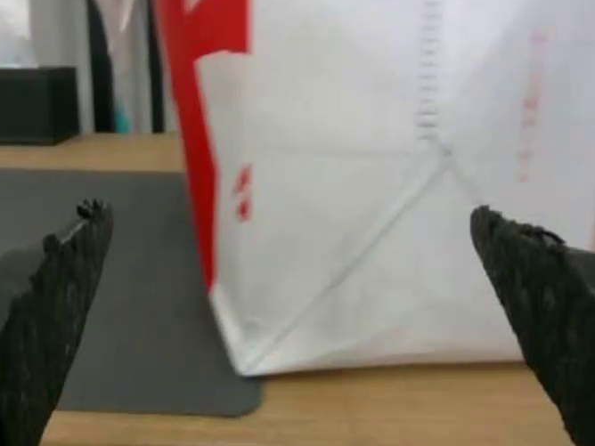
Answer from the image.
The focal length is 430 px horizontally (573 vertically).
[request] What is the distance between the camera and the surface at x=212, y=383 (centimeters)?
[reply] approx. 24.3 cm
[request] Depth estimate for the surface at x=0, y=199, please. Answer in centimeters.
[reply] approx. 46.6 cm
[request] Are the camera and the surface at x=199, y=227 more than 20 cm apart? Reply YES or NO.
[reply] YES
